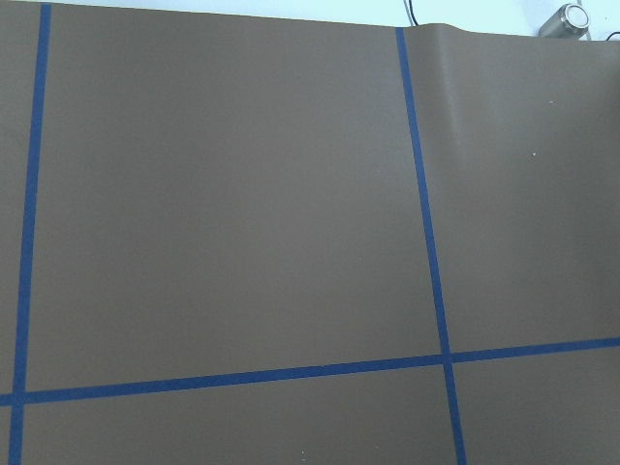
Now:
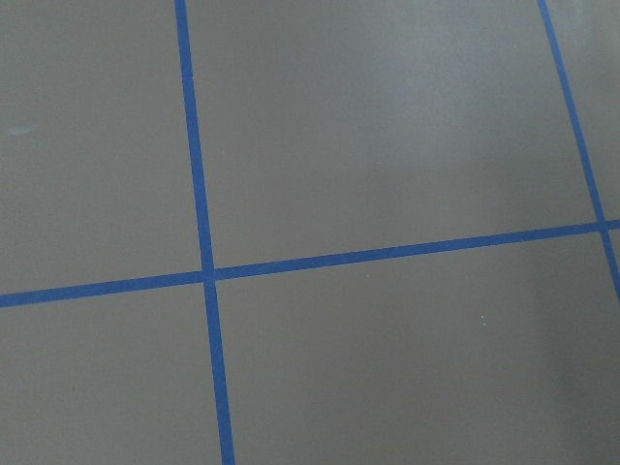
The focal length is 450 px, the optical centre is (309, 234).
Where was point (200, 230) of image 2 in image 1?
[16, 350]
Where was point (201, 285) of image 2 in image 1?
[8, 408]
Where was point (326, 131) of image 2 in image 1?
[166, 252]
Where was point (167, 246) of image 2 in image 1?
out of view
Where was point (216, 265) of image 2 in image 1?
[28, 389]
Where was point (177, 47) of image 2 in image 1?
[25, 164]
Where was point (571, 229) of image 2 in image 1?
[411, 361]
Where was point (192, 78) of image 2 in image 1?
[34, 195]
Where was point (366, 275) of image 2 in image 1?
[185, 404]
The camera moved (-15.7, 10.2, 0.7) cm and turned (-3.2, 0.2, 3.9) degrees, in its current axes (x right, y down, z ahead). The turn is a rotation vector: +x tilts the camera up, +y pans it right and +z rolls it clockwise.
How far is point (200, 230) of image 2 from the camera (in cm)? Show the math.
In image 1: (16, 350)
Lens distortion: small
With the camera's turn undone = (16, 350) rotated by (3.2, -0.2, -3.9) degrees = (25, 343)
Shift in x = 25 − 200 = -175 px
Pixels from centre = 25 − 309 = -284 px
Depth = (focal length × move right − pixels from centre × move ahead) ÷ shift = (450 × (-15.7) − (-284) × 0.7) ÷ (-175) = (-7065 − (-198.8)) ÷ (-175) = -6866.2 ÷ (-175) = 39.2 cm
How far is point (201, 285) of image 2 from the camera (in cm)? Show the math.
In image 1: (8, 408)
Lens distortion: small
With the camera's turn undone = (8, 408) rotated by (3.2, -0.2, -3.9) degrees = (24, 400)
Shift in x = 24 − 201 = -177 px
Pixels from centre = 24 − 309 = -285 px
Depth = (focal length × move right − pixels from centre × move ahead) ÷ shift = (450 × (-15.7) − (-285) × 0.7) ÷ (-177) = (-7065 − (-199.5)) ÷ (-177) = -6865.5 ÷ (-177) = 38.8 cm
